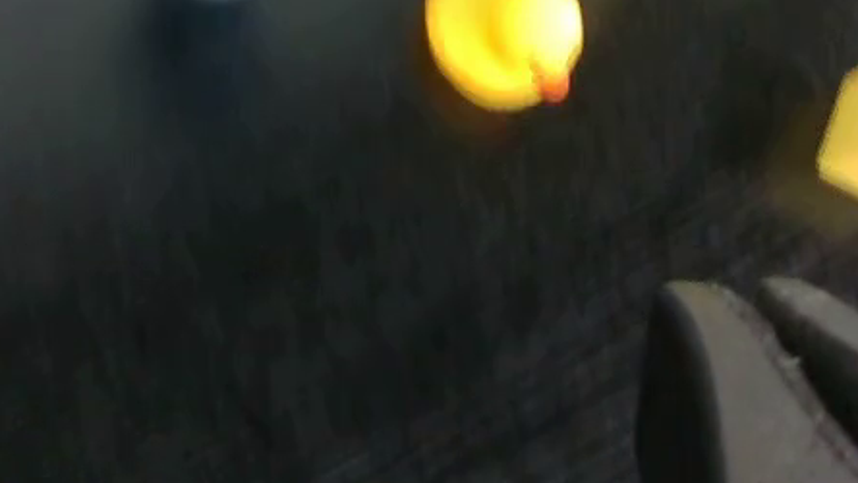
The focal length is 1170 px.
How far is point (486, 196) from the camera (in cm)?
39.0
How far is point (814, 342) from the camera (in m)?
0.10
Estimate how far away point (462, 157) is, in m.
0.39
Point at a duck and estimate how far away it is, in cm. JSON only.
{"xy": [503, 12], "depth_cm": 37.8}
